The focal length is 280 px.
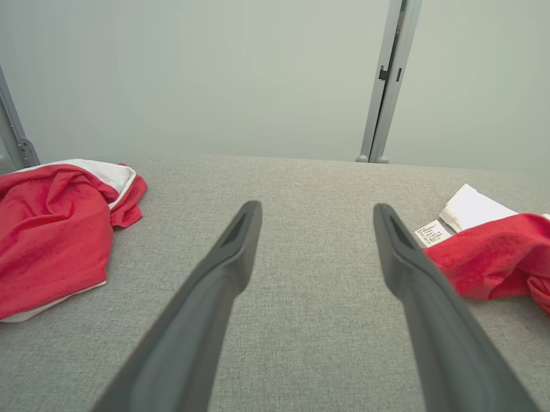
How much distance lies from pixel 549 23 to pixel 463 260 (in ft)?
2.88

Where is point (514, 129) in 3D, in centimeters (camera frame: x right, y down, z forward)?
(75.2, -24.1, 77.7)

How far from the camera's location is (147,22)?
2.207 ft

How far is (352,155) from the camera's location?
849 millimetres

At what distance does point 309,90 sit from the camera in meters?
0.75

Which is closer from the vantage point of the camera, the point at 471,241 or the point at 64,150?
the point at 471,241

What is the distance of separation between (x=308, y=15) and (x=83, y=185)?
0.63 meters

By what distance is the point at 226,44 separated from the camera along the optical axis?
694 mm

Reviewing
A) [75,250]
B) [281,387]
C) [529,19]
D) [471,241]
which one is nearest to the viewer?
[281,387]

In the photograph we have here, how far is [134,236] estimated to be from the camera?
0.29m

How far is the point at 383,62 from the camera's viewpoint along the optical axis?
0.70 meters

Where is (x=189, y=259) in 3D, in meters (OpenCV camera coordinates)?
(-0.078, 0.050, 0.270)

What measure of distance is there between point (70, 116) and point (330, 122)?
713 millimetres

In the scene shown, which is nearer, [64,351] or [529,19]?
[64,351]

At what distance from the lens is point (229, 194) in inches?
14.35

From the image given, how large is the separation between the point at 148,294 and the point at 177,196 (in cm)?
14.7

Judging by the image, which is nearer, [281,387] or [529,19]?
[281,387]

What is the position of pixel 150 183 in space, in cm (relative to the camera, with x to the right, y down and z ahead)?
(-16.4, -2.9, 38.8)

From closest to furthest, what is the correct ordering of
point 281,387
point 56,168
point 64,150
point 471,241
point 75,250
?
1. point 281,387
2. point 471,241
3. point 75,250
4. point 56,168
5. point 64,150

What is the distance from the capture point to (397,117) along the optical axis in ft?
2.55

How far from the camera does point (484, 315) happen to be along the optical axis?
0.724ft

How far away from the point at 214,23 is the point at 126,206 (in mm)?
563

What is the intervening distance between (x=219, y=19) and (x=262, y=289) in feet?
2.23
